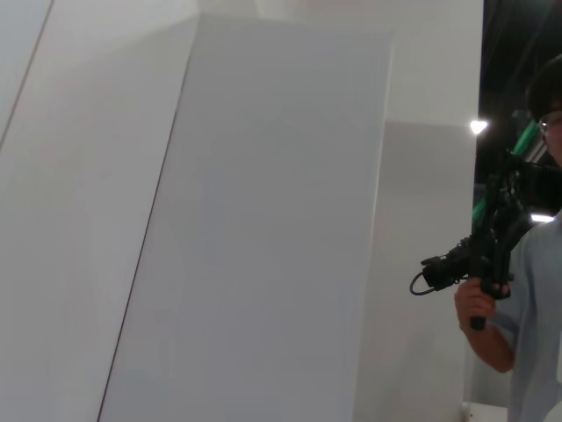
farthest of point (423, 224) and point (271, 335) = point (423, 224)
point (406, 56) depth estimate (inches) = 84
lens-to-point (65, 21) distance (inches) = 27
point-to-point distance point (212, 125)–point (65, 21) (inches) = 14
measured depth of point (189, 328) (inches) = 35
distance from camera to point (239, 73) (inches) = 41
